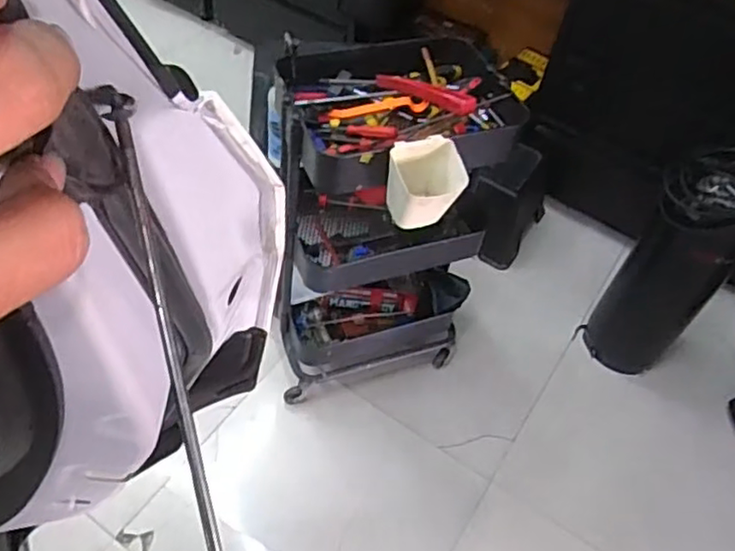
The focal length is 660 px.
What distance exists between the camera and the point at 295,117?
1.14 meters

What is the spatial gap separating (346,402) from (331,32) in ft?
4.39

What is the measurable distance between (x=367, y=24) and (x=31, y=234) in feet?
7.81

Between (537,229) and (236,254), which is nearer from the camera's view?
(236,254)

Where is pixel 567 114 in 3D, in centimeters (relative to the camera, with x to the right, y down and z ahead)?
(61.8, -49.9, 206.3)

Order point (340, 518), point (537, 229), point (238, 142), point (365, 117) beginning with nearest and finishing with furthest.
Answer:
point (238, 142)
point (365, 117)
point (340, 518)
point (537, 229)

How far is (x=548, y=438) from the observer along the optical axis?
1.68 m

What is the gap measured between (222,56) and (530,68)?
124.2 cm

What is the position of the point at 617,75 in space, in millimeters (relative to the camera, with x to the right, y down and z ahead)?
(723, -579, 1936)

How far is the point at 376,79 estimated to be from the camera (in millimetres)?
1317

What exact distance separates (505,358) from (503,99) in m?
0.84

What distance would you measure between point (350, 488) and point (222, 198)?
134.1 cm

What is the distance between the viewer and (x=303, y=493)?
1534 millimetres

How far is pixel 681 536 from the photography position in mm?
1545

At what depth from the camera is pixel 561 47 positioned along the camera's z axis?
1.99 metres

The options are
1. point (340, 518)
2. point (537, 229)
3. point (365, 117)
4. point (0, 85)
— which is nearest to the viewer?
point (0, 85)

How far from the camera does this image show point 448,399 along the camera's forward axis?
5.697 ft

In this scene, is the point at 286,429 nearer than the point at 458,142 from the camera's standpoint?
No

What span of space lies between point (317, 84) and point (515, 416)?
961mm

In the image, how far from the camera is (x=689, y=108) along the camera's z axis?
1.83 metres

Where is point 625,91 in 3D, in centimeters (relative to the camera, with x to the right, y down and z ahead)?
(74.5, -53.4, 193.7)

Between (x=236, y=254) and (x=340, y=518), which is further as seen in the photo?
(x=340, y=518)

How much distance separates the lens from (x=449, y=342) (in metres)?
1.74
